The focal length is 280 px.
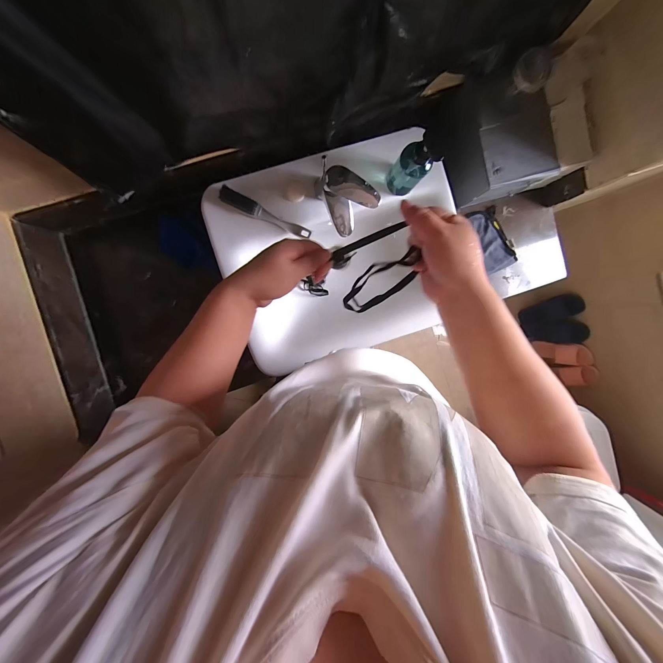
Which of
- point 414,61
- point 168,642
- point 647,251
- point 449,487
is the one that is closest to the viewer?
point 168,642

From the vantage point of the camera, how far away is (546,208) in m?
0.762

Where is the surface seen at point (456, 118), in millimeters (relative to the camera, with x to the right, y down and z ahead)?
(292, -498, 653)

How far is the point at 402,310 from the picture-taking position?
26.10 inches

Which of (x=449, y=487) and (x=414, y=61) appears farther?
(x=414, y=61)

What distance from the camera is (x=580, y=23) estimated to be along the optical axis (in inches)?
23.56

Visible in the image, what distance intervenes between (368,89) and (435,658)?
68.5cm

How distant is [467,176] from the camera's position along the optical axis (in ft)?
2.252

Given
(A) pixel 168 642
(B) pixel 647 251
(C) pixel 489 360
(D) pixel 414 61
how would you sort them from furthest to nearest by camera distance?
(B) pixel 647 251, (D) pixel 414 61, (C) pixel 489 360, (A) pixel 168 642

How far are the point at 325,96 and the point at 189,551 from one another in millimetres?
603

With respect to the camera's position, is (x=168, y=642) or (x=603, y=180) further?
(x=603, y=180)

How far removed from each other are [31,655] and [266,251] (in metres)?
0.326

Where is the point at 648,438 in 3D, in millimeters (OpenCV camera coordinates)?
(1425, 481, 1252)

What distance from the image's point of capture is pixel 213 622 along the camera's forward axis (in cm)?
13.1

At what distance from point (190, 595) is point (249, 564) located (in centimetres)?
2.8

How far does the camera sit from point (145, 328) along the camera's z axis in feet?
2.336

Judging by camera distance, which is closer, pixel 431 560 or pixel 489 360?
pixel 431 560

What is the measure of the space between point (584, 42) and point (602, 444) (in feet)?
4.605

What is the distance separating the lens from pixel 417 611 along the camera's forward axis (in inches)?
5.31

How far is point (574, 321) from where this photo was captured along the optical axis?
1378mm

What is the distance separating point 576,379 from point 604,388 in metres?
0.107

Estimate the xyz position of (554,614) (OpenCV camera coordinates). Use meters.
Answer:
(0.110, 0.140, 0.138)

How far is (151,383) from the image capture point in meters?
0.320
